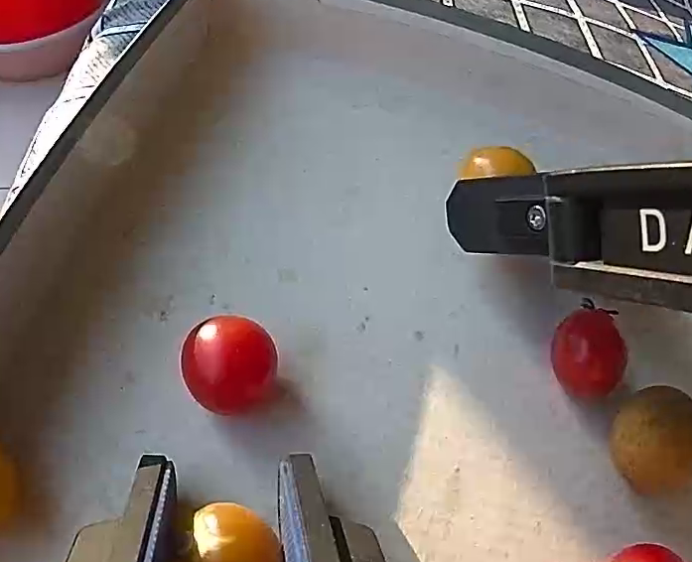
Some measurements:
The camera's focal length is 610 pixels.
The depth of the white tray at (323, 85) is eight inches.
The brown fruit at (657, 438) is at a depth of five inches.
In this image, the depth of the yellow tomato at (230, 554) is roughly four inches.
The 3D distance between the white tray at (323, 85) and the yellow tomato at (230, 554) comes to seven inches.
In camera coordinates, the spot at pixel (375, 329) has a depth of six inches.
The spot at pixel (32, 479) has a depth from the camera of five inches.
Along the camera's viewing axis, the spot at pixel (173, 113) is seven inches out.
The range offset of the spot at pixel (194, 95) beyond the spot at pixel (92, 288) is two inches.
